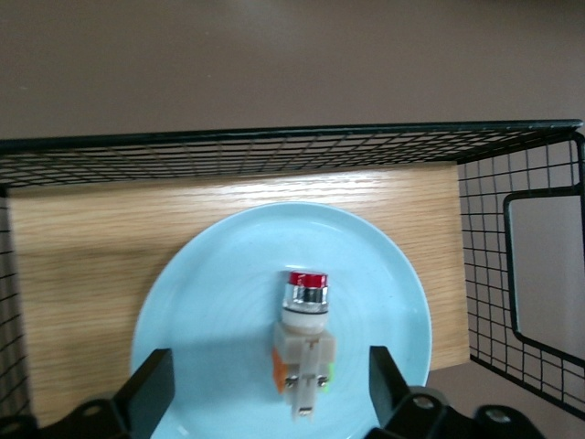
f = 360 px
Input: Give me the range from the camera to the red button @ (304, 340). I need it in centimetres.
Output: Roughly 20.4 cm.
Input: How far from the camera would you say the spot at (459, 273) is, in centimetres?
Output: Roughly 26.9 cm.
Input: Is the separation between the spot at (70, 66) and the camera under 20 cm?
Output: No.
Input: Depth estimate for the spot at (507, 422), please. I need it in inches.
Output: Roughly 3.7 in.
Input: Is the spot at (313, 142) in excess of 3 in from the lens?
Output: Yes.
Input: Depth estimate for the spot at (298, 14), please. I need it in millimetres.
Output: Roughly 395 mm.
